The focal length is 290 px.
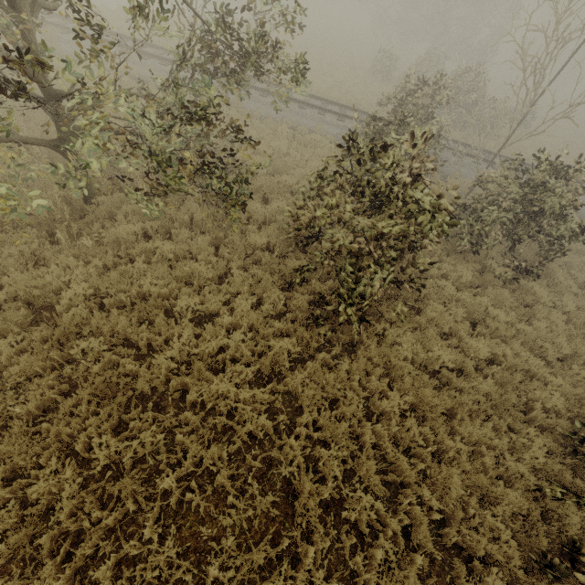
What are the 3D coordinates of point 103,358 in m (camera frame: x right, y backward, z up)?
(-3.36, -5.20, -1.18)

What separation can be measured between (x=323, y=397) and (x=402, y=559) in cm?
253

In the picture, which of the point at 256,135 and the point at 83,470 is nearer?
the point at 83,470

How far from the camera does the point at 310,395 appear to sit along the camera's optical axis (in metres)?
5.27

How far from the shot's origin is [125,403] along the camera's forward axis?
4898mm

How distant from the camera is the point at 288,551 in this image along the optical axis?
4133mm

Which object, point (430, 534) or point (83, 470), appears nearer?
point (83, 470)

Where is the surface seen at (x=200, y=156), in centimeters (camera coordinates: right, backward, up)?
(-161, -513, 238)

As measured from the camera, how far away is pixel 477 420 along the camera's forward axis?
5.80 meters

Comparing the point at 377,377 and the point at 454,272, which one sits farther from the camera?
the point at 454,272

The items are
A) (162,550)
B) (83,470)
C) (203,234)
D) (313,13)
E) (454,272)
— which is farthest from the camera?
(313,13)

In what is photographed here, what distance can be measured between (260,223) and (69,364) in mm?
5798

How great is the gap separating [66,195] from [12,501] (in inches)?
264

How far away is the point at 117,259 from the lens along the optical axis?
21.3 feet

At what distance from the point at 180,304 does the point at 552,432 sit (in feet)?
26.9

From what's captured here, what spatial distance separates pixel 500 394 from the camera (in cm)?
640

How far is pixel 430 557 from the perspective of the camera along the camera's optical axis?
4.45 metres

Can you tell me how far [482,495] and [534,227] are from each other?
7656 mm

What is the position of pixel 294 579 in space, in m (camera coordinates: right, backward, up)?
(0.03, -3.91, -3.83)

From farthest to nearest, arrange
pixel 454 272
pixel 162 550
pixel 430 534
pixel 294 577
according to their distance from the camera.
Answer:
1. pixel 454 272
2. pixel 430 534
3. pixel 294 577
4. pixel 162 550

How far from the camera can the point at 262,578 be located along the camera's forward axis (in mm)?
3902

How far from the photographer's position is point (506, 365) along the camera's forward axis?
6.96 meters
